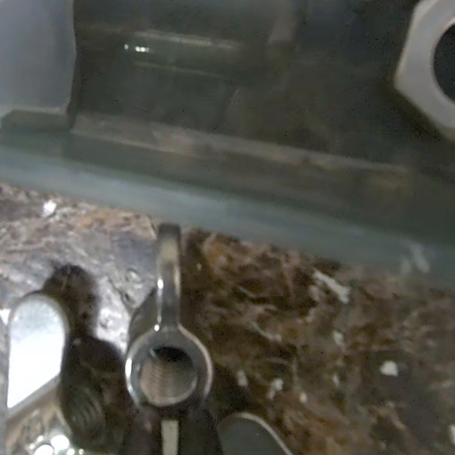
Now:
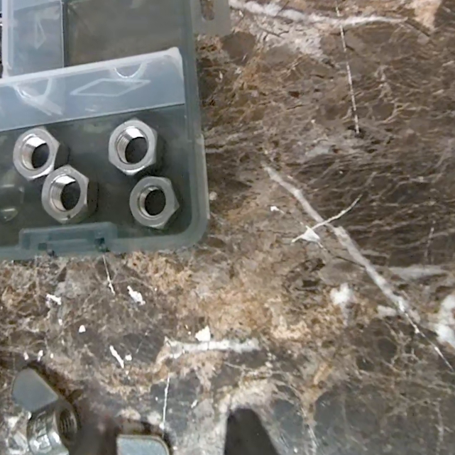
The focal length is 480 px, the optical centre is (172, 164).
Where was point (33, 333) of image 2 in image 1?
[266, 341]
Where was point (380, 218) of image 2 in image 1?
out of view
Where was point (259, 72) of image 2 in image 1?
out of view
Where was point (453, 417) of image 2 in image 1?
out of view
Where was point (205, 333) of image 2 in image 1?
out of view
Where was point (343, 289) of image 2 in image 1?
out of view
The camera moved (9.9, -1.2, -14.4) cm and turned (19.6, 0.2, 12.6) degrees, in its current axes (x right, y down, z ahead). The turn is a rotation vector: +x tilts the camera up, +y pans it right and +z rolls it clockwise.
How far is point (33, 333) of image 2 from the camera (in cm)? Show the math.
In image 1: (266, 341)
Lens distortion: small, but non-square pixels can throw off triangulation
Estimated depth ≈ 23.3 cm
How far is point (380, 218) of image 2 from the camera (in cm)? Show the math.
In image 1: out of view, so can't triangulate
Estimated depth ≈ 20.5 cm
